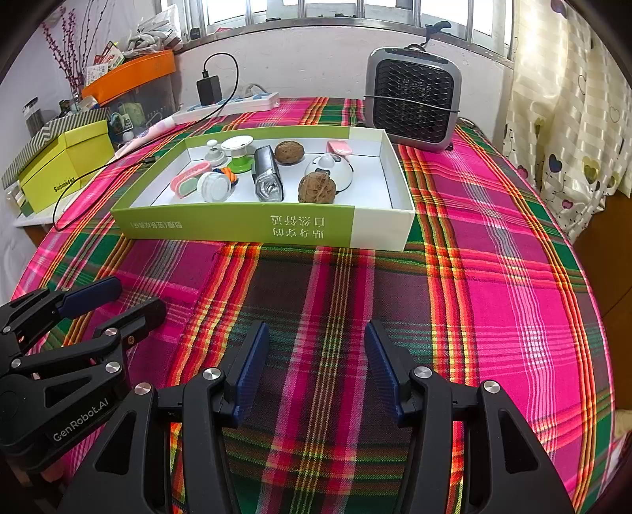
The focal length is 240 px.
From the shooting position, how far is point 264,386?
0.108m

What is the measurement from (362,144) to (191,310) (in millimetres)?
228

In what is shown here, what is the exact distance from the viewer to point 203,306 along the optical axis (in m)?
0.137

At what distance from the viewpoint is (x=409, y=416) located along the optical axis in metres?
0.063

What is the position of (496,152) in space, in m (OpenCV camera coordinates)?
(0.327, -0.202, 0.308)

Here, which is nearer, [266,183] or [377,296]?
[377,296]

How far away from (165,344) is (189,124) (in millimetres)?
489

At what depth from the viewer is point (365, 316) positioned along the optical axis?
0.132 metres

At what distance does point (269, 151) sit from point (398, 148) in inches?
6.45

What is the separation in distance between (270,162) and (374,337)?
0.524 ft

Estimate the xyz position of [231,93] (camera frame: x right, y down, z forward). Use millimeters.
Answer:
(-229, -472, 518)

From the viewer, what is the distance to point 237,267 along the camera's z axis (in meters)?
0.156

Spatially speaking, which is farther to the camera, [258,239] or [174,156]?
[174,156]

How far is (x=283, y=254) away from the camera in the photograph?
6.32 inches

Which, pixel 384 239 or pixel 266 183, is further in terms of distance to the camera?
pixel 266 183

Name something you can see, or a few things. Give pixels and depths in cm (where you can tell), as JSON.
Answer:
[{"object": "grey heater", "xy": [413, 99], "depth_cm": 21.8}, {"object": "green-and-white box", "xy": [245, 229], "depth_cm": 15.7}, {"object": "white dome", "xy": [330, 168]}, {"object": "brown walnut", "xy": [317, 189], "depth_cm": 17.0}]

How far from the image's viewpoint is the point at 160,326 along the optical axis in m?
0.128

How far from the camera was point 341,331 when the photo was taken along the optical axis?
0.416 ft
